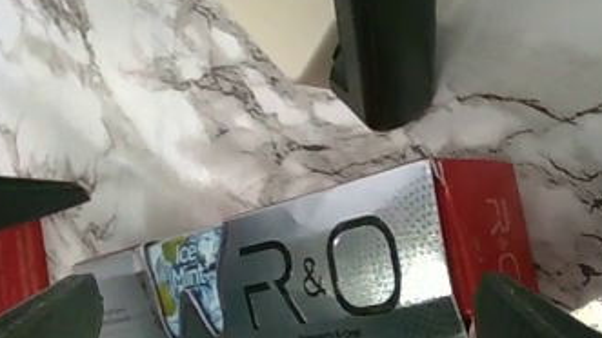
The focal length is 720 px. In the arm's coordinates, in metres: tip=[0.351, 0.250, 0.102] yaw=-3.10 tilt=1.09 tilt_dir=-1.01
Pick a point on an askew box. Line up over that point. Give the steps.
Askew box: pixel (370, 264)
Going straight down, the gripper lands at: (403, 275)
Gap right in the image ~ -0.011 m
Gap up in the image ~ 0.002 m
Image right, in the arm's axes = (cos(yaw), sin(yaw)) = (cos(-3.10), sin(-3.10)) = (-0.999, -0.042)
Image up, in the arm's axes = (-sin(yaw), cos(yaw)) = (0.042, -0.999)
Move = gap right * image right + gap up * image up = -0.011 * (-0.999, -0.042) + 0.002 * (0.042, -0.999) = (0.011, -0.002) m
Goal = tip + move = (0.351, 0.250) + (0.011, -0.002) = (0.362, 0.248) m
Distance to move = sqrt(0.011**2 + (-0.002)**2) = 0.011 m
Lined up before the move (within 0.02 m)? 0.011 < 0.02, so yes
